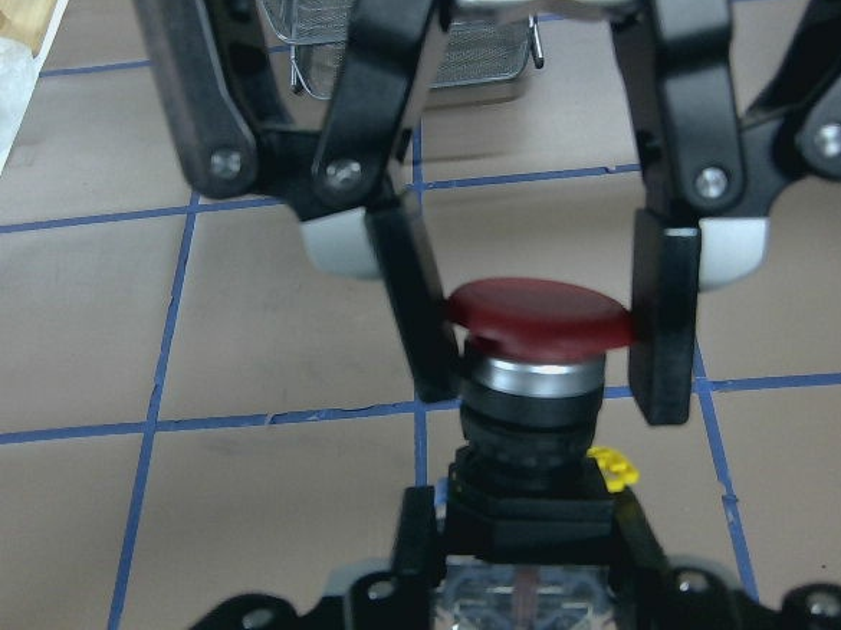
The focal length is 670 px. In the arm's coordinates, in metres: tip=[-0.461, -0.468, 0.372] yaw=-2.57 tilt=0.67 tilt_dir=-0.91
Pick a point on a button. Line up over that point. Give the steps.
Button: at (539, 317)
Spot straight below the gripper: (515, 526)
Offset right in the image ~ 0.007 m
Offset up in the image ~ 0.028 m
Image right, in the arm's axes = (cos(yaw), sin(yaw)) = (cos(-2.57), sin(-2.57)) = (-0.841, -0.541)
Image up, in the arm's axes = (-sin(yaw), cos(yaw)) = (0.541, -0.841)
Move = offset right * image right + offset up * image up = 0.007 * (-0.841, -0.541) + 0.028 * (0.541, -0.841) = (0.009, -0.027) m
Goal = tip + move = (-0.461, -0.468) + (0.009, -0.027) = (-0.452, -0.495) m
Length of the move = sqrt(0.009**2 + (-0.027)**2) = 0.028 m
Lined up already (within 0.02 m)? 0.028 >= 0.02, so no
